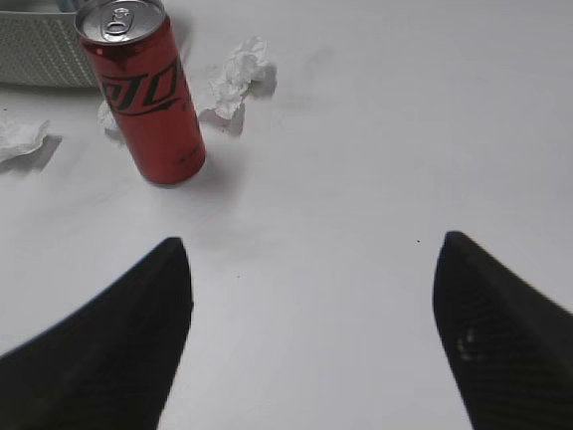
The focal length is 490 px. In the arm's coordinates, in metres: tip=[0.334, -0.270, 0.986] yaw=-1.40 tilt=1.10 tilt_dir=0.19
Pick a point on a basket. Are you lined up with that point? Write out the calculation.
Basket: at (40, 47)
Spot straight below the gripper: below the picture
Offset right in the picture ~ -0.221 m
Offset up in the picture ~ 0.276 m
Picture right, in the arm's axes = (cos(yaw), sin(yaw)) = (cos(-1.40), sin(-1.40)) = (0.170, -0.985)
Picture up, in the arm's axes = (-sin(yaw), cos(yaw)) = (0.985, 0.170)
Move = offset right * picture right + offset up * picture up = -0.221 * (0.170, -0.985) + 0.276 * (0.985, 0.170) = (0.234, 0.265) m
Goal = tip + move = (0.334, -0.270) + (0.234, 0.265) = (0.568, -0.005) m
Distance to move = sqrt(0.234**2 + 0.265**2) = 0.354 m
Lined up (within 0.02 m)? 0.354 >= 0.02, so no
